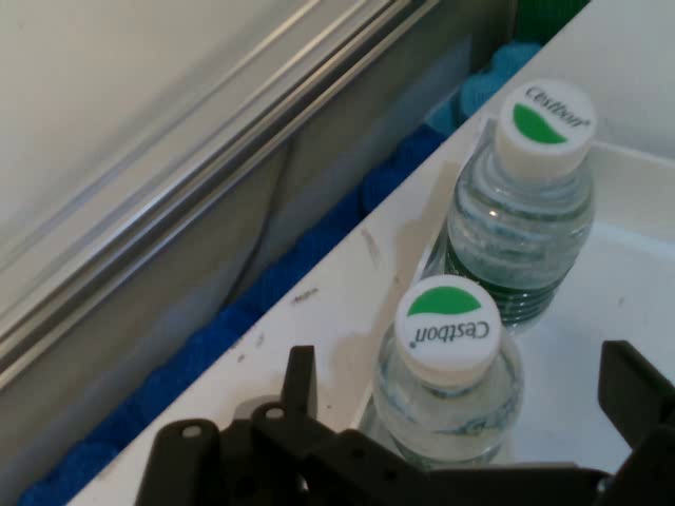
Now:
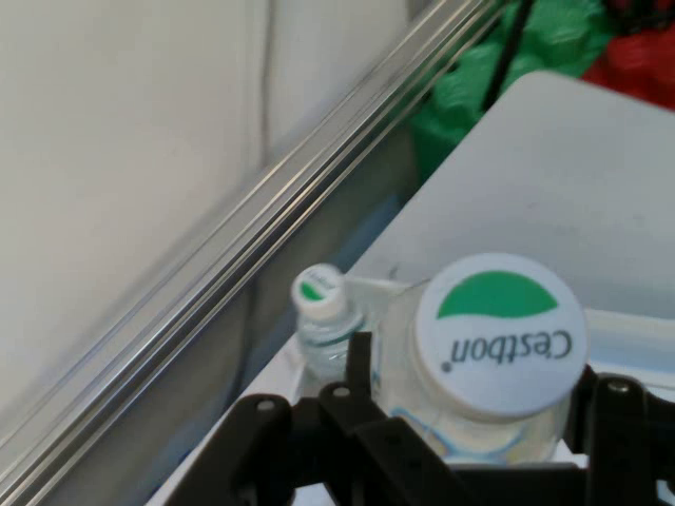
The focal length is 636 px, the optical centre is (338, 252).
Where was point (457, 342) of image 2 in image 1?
moved
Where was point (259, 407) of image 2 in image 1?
on the gripper
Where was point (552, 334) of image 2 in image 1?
moved
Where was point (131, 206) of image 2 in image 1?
out of view
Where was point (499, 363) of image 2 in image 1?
moved
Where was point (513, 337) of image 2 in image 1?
moved
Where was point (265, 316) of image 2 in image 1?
[349, 158]
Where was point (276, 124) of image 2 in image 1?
out of view
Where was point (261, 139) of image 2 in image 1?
out of view
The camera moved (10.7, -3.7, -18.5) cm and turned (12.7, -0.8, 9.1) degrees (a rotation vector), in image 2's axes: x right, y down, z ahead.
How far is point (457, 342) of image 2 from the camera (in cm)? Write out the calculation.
Match in image 1: it moved, so can't triangulate
Estimated depth ~ 13.8 cm
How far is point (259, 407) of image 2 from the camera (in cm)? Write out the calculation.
Match in image 1: it moves with the camera, so can't triangulate
Estimated depth ~ 13.0 cm
